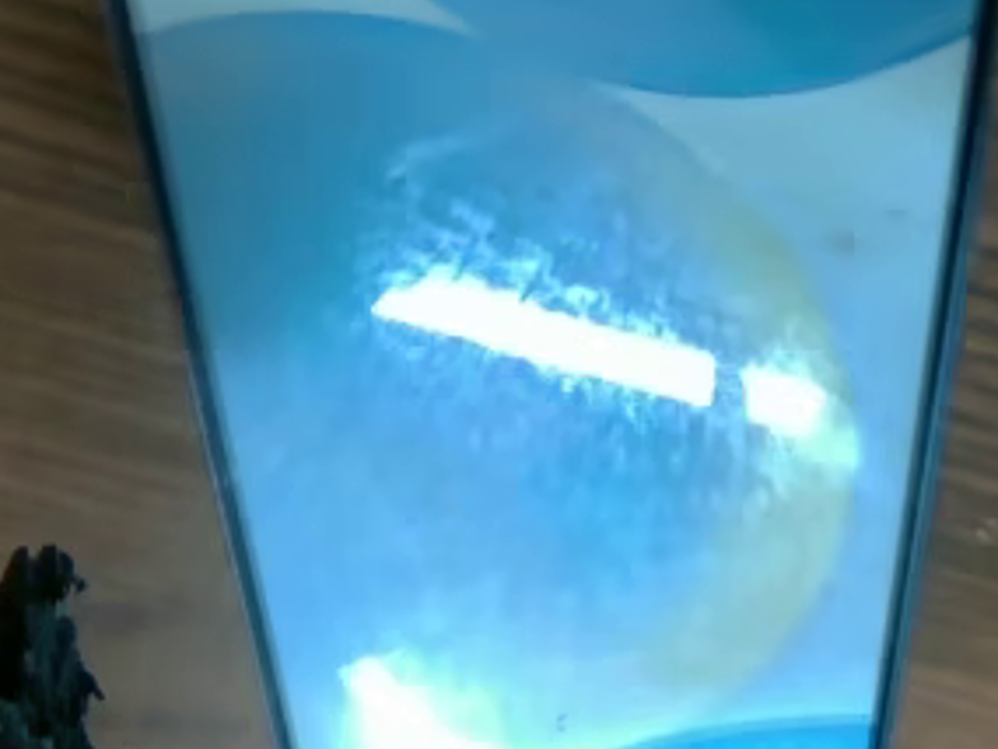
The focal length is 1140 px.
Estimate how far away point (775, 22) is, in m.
0.095
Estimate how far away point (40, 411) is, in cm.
12.8
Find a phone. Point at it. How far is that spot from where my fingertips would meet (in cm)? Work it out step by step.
Where the fingertips would meet: at (622, 656), depth ≈ 9.5 cm
Phone: at (555, 61), depth ≈ 9.6 cm
Ahead = object depth - fingertip depth = 9.6 - 9.5 = 0.1 cm
Right of the fingertips ≈ -0.6 cm
Down from the fingertips ≈ -5.0 cm
Distance = √(ahead² + right² + down²) = √(0.1² + (-0.6)² + (-5.0)²) = 5.0 cm
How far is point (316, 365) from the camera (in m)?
0.113
